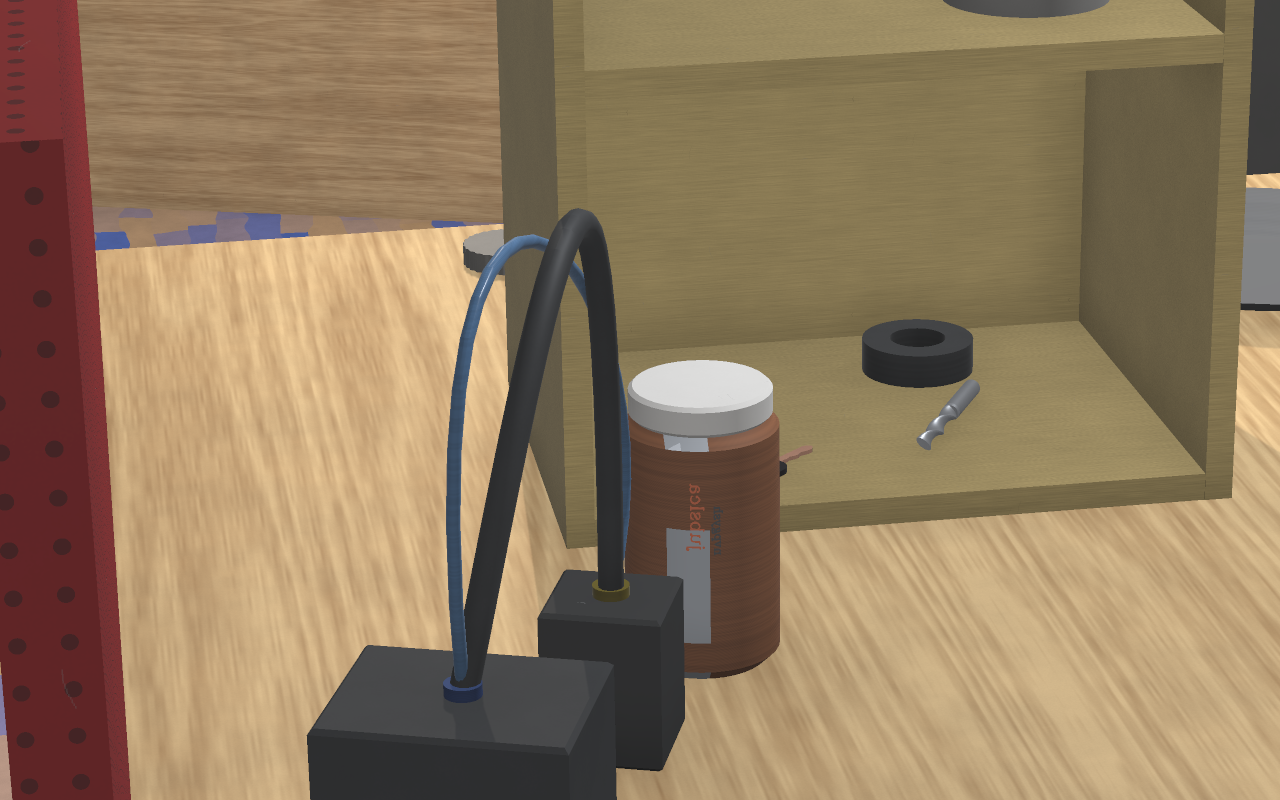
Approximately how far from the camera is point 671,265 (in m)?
2.07

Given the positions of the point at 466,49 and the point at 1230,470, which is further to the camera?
the point at 466,49

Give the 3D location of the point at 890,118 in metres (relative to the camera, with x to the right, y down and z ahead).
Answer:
(0.145, -0.163, 2.059)

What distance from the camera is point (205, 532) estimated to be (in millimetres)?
1876

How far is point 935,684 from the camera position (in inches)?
66.38

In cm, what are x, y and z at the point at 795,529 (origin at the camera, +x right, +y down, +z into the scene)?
(8.2, 6.8, 186.4)

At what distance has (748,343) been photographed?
2093 millimetres

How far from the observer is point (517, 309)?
78.80 inches

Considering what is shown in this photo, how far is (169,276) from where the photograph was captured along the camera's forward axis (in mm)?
2274

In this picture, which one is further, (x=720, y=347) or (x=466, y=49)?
(x=466, y=49)

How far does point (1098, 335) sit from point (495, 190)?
8.094 feet

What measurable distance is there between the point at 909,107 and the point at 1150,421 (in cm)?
24.0

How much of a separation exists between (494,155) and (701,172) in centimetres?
244.3

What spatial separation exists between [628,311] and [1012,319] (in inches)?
9.13

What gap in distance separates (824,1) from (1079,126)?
25.9cm

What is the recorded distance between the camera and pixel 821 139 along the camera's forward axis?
6.747 feet

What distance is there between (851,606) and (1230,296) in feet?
0.89

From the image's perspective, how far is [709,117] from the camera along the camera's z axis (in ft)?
6.70

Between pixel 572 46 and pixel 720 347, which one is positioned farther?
pixel 720 347

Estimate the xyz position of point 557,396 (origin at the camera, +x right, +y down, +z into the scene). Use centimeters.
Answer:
(-4.3, -0.2, 184.1)

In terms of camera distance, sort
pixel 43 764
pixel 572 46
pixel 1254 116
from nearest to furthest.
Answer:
pixel 43 764 → pixel 572 46 → pixel 1254 116

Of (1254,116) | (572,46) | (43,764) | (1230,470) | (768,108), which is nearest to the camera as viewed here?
(43,764)

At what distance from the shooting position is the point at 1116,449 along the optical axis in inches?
75.79
